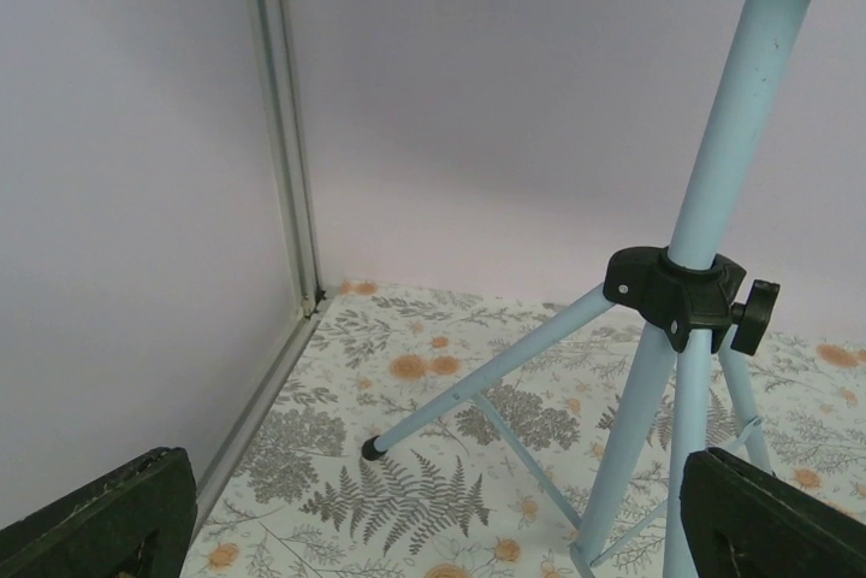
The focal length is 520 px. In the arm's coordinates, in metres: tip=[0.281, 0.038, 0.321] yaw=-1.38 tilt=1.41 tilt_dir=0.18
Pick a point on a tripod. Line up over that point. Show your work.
Tripod: at (676, 282)
Going straight down, the gripper lands: below the image
Gap right in the image ≈ 0.105 m
Gap up in the image ≈ 0.128 m
Image right, in the arm's axes = (cos(yaw), sin(yaw)) = (cos(-1.38), sin(-1.38)) = (0.190, -0.982)
Image up, in the arm's axes = (-sin(yaw), cos(yaw)) = (0.982, 0.190)
Move = gap right · image right + gap up · image up = 0.105 · (0.190, -0.982) + 0.128 · (0.982, 0.190) = (0.146, -0.079) m
New position = tip + move = (0.281, 0.038) + (0.146, -0.079) = (0.427, -0.041) m
Length of the move = √(0.146² + (-0.079)²) = 0.166 m
Lined up to begin with (within 0.02 m)? 0.166 ≥ 0.02, so no
